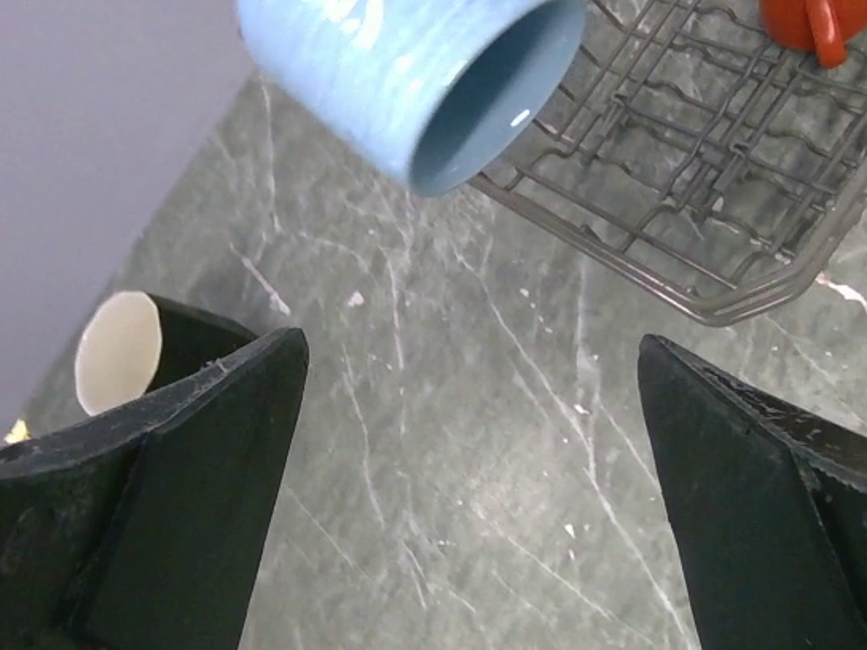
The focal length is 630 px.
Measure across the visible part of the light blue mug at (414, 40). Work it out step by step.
Physical span ~ 12.1 cm
Edge pixels: (244, 40), (579, 40)
Span in pixels = 579 - 244 = 335 px
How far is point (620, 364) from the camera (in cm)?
36.4
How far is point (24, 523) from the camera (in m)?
0.061
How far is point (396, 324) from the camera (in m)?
0.444
